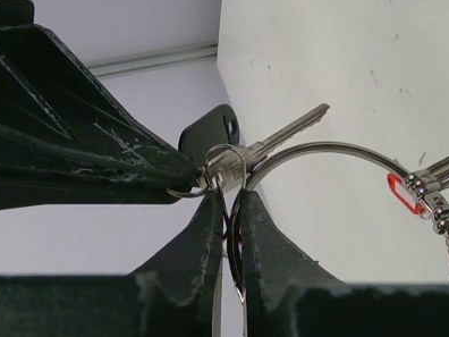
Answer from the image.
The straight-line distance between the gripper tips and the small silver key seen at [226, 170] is 1.3 cm.
